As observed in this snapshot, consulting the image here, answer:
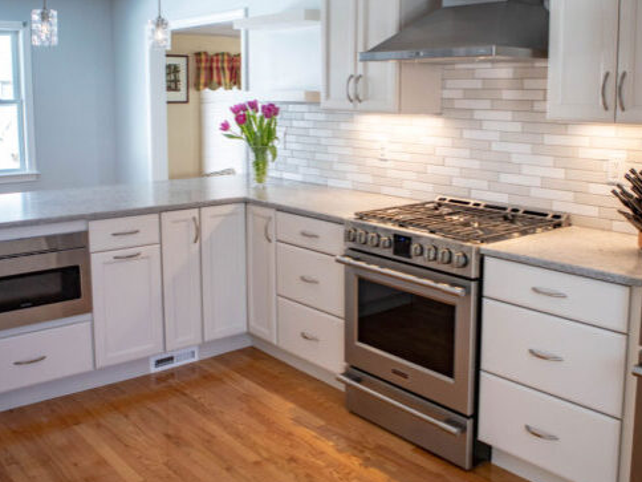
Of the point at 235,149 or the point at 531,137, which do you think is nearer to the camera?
the point at 531,137

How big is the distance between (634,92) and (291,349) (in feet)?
7.24

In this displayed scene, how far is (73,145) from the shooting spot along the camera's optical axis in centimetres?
765

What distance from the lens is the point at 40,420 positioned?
3640 millimetres

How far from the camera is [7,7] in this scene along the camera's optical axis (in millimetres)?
7171

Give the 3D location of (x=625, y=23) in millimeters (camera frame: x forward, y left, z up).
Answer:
(2674, -1091, 780)

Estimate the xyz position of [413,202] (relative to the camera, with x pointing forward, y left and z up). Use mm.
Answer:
(4070, -496, 207)

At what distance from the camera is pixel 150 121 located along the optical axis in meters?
7.01

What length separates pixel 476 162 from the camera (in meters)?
3.73

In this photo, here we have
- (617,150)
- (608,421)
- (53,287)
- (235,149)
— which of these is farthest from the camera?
(235,149)

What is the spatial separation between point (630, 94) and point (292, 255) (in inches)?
75.0

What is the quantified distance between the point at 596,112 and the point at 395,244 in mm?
969

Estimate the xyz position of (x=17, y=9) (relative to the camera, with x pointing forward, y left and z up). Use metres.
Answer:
(7.23, 2.83, 2.16)

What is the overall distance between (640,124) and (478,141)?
1.08m

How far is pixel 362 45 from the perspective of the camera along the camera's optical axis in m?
3.87

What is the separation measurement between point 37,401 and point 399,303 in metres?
1.90

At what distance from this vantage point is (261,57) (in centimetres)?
483

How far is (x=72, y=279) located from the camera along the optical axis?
12.4 ft

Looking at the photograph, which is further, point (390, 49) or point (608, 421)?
point (390, 49)

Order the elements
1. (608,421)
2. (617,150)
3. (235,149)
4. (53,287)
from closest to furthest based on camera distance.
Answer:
(608,421)
(617,150)
(53,287)
(235,149)

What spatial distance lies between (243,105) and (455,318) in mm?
2284

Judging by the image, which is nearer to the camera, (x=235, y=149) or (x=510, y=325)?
(x=510, y=325)

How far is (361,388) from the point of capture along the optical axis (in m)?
3.51
